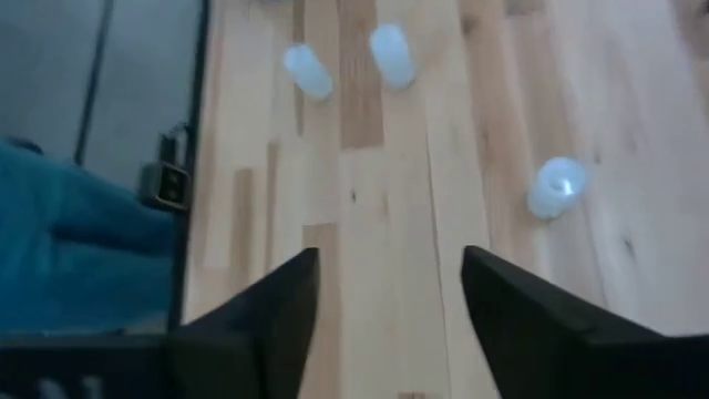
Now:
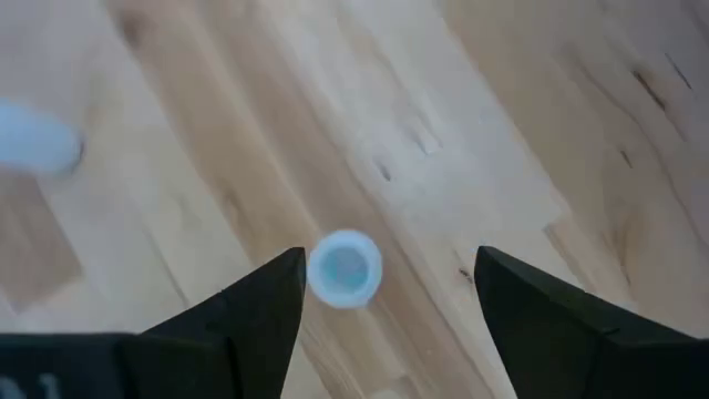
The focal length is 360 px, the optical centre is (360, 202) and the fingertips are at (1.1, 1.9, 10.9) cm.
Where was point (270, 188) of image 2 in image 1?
[512, 137]
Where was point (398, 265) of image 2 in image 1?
[577, 212]
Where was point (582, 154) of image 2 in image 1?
out of view
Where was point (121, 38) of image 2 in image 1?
[460, 29]
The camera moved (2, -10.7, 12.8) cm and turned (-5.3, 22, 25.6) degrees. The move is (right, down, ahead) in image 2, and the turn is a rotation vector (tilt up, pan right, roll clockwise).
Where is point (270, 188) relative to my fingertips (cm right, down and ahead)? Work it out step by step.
Same point in image 1: (512, 137)
Lens distortion: small
Without the rotation = (512, 137) rotated by (5.3, -22, -25.6) degrees = (324, 80)
Disparity in y = 80 − 188 = -108 px
Pixels from centre = 80 − 202 = -122 px
Depth = (focal length × move down − pixels from centre × move ahead) / disparity = (360 × (-10.7) − (-122) × 12.8) / (-108) = (-3852 − (-1561.6)) / (-108) = -2290.4 / (-108) = 21.2 cm
Right of the camera = (x − centre x) × depth / focal length = (270 − 360) × 21.2 / 360 = -5.3 cm
Down from the camera = (y − centre y) × depth / focal length = (188 − 202) × 21.2 / 360 = -0.8 cm
Offset = (right, down, depth) − fingertips = (-5.3, -0.8, 21.2) − (1.1, 1.9, 10.9) = (-6.4, -2.7, 10.3) cm
Would the fingertips close on that exact spot? no
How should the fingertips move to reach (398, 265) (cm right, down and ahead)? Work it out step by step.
Same point in image 1: (577, 212)
Lens distortion: small
Without the rotation = (577, 212) rotated by (5.3, -22, -25.6) degrees = (401, 125)
Disparity in y = 125 − 265 = -140 px
Pixels from centre = 125 − 202 = -77 px
Depth = (focal length × move down − pixels from centre × move ahead) / disparity = (360 × (-10.7) − (-77) × 12.8) / (-140) = (-3852 − (-985.6)) / (-140) = -2866.4 / (-140) = 20.5 cm
Right of the camera = (x − centre x) × depth / focal length = (398 − 360) × 20.5 / 360 = 2.2 cm
Down from the camera = (y − centre y) × depth / focal length = (265 − 202) × 20.5 / 360 = 3.6 cm
Offset = (right, down, depth) − fingertips = (2.2, 3.6, 20.5) − (1.1, 1.9, 10.9) = (1.1, 1.7, 9.6) cm
Would the fingertips close on that exact spot? no
